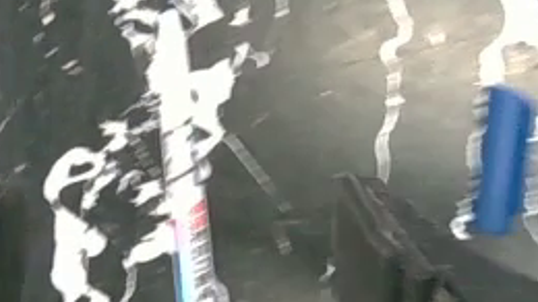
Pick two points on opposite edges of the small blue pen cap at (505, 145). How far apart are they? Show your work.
Actual size ≈ 4.1 cm
Edge pixels: (496, 234), (512, 90)
Size in the image = √((512 - 496)² + (234 - 90)²) = 145 px
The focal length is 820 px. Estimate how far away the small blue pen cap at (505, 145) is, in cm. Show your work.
Depth = focal length · actual size / size in the image = 820 · 4.1 / 145 = 23.2 cm
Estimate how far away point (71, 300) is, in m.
0.268
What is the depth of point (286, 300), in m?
0.251
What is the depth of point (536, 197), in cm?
23.5
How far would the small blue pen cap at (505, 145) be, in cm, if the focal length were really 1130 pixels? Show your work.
Depth = focal length · actual size / size in the image = 1130 · 4.1 / 145 = 32.0 cm
